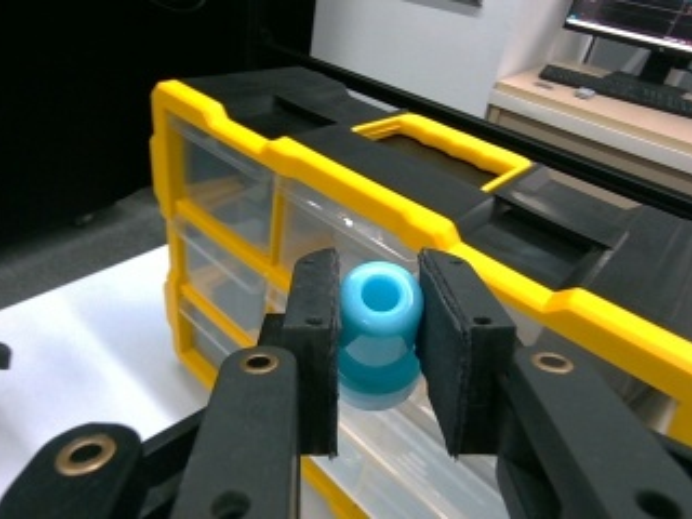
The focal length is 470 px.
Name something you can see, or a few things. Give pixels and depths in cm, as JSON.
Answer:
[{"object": "small light-blue plastic spool", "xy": [379, 329], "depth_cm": 9.5}]

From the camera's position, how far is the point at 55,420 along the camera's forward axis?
454 mm

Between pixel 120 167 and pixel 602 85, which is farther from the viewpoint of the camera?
pixel 120 167

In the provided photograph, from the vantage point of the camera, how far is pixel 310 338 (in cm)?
7.7

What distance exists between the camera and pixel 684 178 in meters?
1.155

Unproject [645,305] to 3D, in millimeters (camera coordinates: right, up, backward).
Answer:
(131, -20, -206)

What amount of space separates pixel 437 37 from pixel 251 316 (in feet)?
4.092

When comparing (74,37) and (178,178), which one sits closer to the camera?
(178,178)

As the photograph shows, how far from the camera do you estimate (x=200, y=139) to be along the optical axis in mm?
337

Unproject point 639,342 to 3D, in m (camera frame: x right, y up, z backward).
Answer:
(0.117, -0.033, -0.189)

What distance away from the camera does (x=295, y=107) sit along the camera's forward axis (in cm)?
35.5

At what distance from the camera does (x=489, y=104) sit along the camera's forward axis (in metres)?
1.370

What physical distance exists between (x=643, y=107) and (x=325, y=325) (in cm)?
157.8

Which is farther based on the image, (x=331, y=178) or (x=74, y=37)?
(x=74, y=37)

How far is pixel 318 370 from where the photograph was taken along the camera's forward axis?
0.078 m

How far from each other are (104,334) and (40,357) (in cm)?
6.9

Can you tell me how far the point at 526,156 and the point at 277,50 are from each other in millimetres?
830

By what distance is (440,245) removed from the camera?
23.4cm
